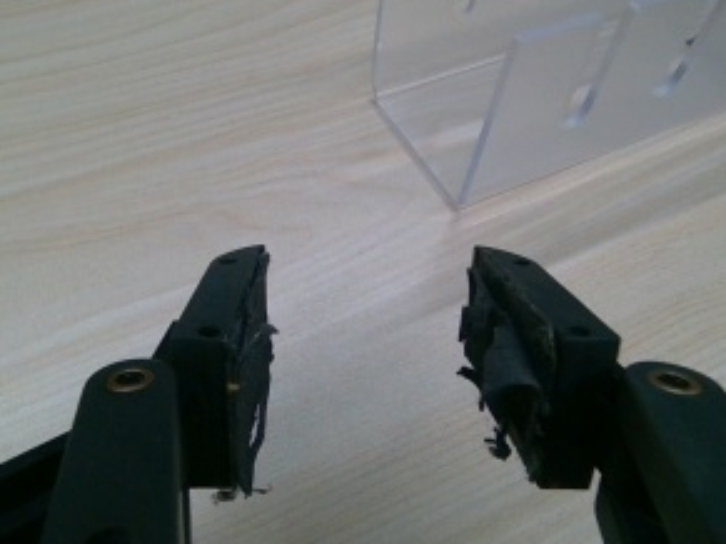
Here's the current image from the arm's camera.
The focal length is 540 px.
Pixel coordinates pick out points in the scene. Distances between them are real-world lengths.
> Judging from the image, how far is the spot at pixel (53, 323) from the spot at pixel (288, 203)? Reply in plain English.
The straight-line distance between the spot at pixel (53, 323) and the spot at pixel (288, 203) is 8.5 cm.
> the depth at the spot at pixel (53, 323)? Reply in plain English.
Along the camera's viewing axis, the spot at pixel (53, 323) is 16.0 cm out.
> Which object has the greater depth, the spot at pixel (415, 3) or the spot at pixel (667, 16)? Reply in plain English.
Seen from the camera, of the spot at pixel (415, 3) and the spot at pixel (667, 16) the further one is the spot at pixel (415, 3).
> Now determine: the spot at pixel (288, 203) or the spot at pixel (709, 123), which is farther from the camera? Reply in plain English.
Checking the spot at pixel (288, 203) against the spot at pixel (709, 123), the farther from the camera turns out to be the spot at pixel (709, 123).
